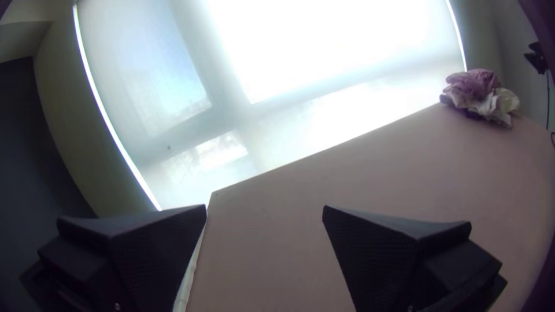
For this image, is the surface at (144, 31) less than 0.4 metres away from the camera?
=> no
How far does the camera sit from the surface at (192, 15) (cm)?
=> about 56.0 centimetres
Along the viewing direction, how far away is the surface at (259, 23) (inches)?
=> about 23.5 inches
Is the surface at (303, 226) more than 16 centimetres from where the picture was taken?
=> yes
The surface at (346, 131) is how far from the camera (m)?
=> about 0.755 metres
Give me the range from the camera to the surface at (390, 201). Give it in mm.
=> about 334 millimetres
